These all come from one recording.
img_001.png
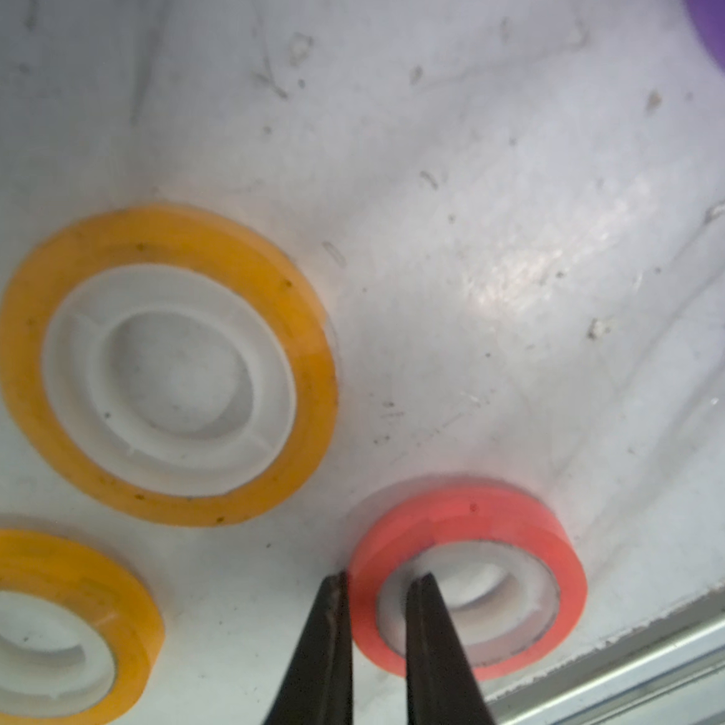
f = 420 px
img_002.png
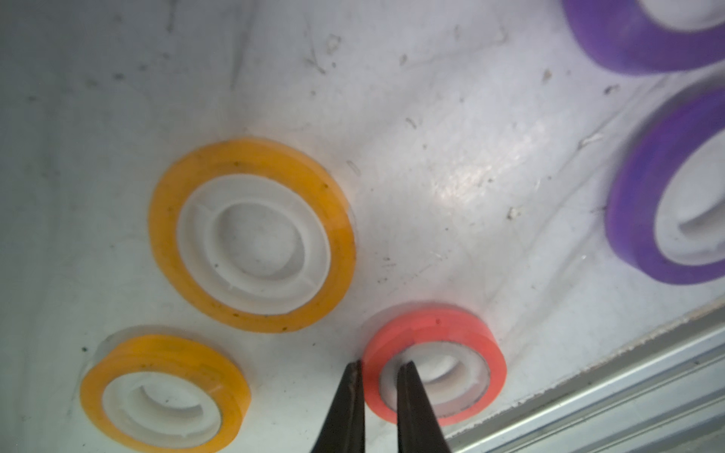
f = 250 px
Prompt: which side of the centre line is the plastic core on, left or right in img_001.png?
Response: left

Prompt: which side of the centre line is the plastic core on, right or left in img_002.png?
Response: left

